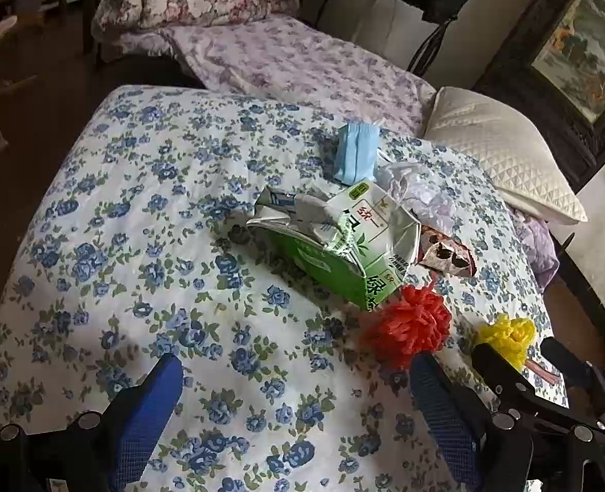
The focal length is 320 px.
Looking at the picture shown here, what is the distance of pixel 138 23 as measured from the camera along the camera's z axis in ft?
2.437

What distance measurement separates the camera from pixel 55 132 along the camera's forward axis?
0.846 metres

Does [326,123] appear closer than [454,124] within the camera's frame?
Yes

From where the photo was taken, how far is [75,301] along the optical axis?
147 mm

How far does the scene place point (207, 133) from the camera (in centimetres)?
25.6

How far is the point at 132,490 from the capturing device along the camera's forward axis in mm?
102

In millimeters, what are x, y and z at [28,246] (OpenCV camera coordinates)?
(-181, -4, 151)

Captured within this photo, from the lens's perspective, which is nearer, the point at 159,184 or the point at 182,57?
the point at 159,184

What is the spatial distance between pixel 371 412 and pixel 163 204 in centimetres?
19.0

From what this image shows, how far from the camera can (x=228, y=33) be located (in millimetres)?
934

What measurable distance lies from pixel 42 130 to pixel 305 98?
3.301ft

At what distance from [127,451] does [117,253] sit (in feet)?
0.460

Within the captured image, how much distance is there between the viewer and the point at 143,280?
0.552ft

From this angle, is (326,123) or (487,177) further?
(487,177)

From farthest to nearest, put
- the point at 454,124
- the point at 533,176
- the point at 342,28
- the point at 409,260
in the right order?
the point at 342,28, the point at 454,124, the point at 533,176, the point at 409,260

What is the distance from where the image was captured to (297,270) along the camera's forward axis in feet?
0.672

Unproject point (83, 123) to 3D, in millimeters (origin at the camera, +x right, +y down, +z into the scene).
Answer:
(-806, -473, 904)

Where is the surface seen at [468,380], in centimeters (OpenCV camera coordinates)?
(12.2, 9.5, 19.2)

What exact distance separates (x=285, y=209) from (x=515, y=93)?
1238 millimetres

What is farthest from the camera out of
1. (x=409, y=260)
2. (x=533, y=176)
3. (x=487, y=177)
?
(x=533, y=176)

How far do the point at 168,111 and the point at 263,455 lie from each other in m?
0.284

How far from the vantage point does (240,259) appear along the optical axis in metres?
0.197

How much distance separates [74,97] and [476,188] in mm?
1446
